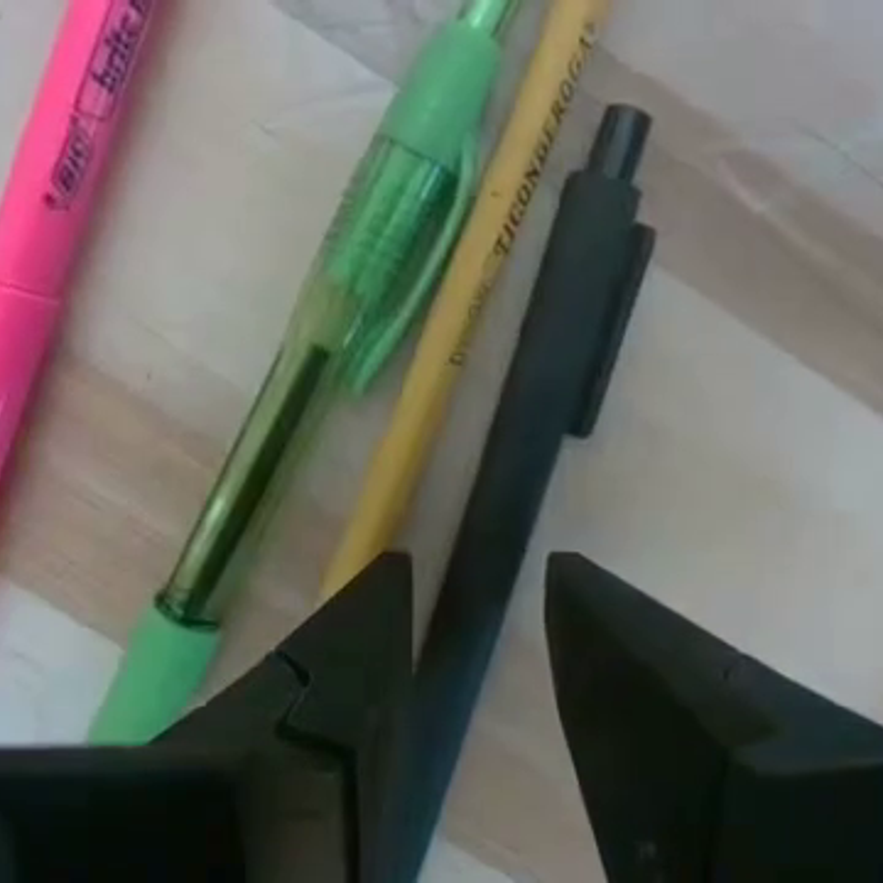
**To pass between the green pen near 329,320 and the yellow pencil near 462,293 without going around either, which side of the yellow pencil near 462,293 should the fingers skim past, right or left?**
Left.

**Hauling the yellow pencil near 462,293 over to the green pen near 329,320, which side of the yellow pencil near 462,293 is the trailing side, right or left?**
Right.

